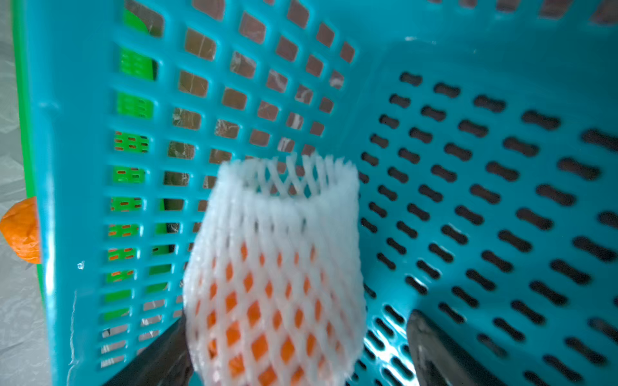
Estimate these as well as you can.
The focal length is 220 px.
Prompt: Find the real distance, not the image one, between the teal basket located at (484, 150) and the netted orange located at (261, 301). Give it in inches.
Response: 3.7

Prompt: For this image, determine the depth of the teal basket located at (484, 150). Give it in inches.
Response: 3.1

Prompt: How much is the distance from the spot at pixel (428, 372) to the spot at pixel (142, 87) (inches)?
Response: 5.2

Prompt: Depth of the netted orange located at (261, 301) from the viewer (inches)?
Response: 2.6

